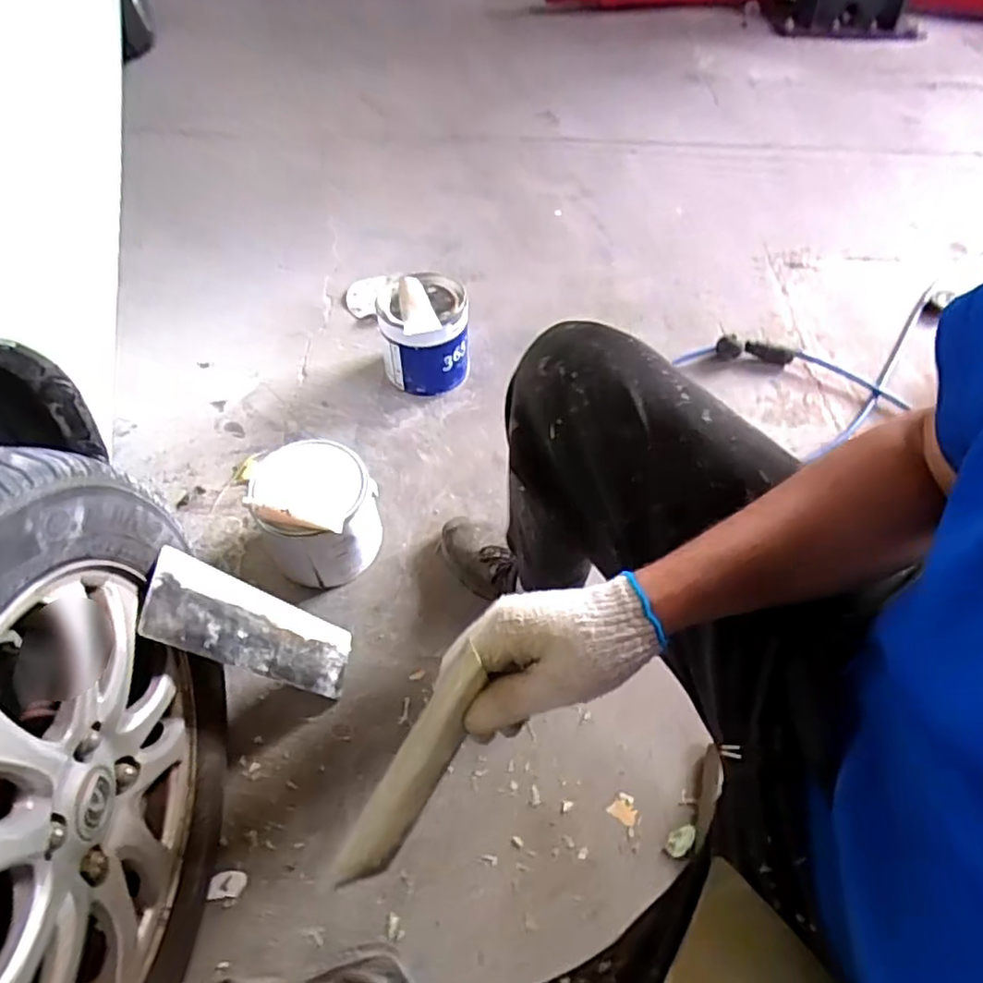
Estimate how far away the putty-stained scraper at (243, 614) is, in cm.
72.2
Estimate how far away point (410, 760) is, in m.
0.348
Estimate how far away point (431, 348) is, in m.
1.029
